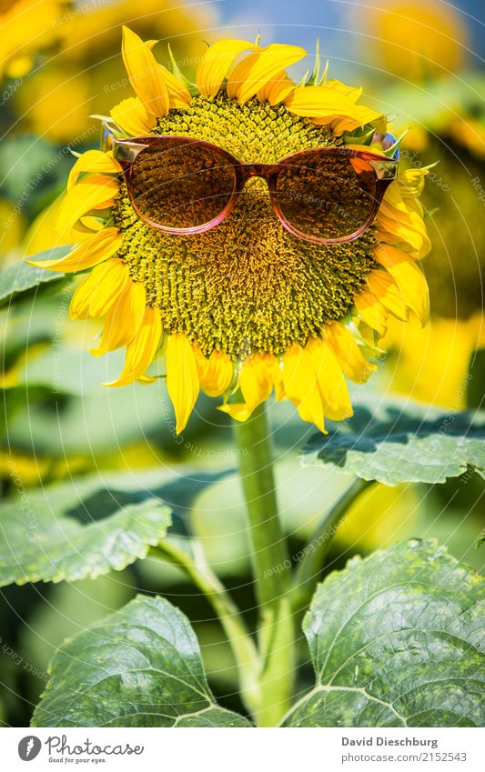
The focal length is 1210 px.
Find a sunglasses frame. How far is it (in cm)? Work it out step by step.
Location: (243, 174)
Endpoints: (104, 149), (385, 190)
Span in the image = √((385 - 104)² + (190 - 149)²) = 284 px
Real span ≈ 14.1 cm
Distance from the camera = focal length · real span / span in the image = 1210 · 14.1 / 284 = 60.1 cm
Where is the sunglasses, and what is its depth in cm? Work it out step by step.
Location: (219, 180)
Endpoints: (124, 175), (380, 196)
Span in the image = √((380 - 124)² + (196 - 175)²) = 257 px
Real span ≈ 12.9 cm
Distance from the camera = focal length · real span / span in the image = 1210 · 12.9 / 257 = 60.7 cm
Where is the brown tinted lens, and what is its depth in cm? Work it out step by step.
Location: (181, 184)
Endpoints: (131, 182), (234, 185)
Span in the image = √((234 - 131)² + (185 - 182)²) = 103 px
Real span ≈ 5.1 cm
Distance from the camera = focal length · real span / span in the image = 1210 · 5.1 / 103 = 59.9 cm
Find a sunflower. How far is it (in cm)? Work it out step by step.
Location: (246, 260)
Endpoints: (126, 28), (322, 429)
Span in the image = √((322 - 126)² + (429 - 28)²) = 446 px
Real span ≈ 22.9 cm
Distance from the camera = focal length · real span / span in the image = 1210 · 22.9 / 446 = 62.1 cm
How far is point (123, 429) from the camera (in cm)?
67.6
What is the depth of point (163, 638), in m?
0.65
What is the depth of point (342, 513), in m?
0.66
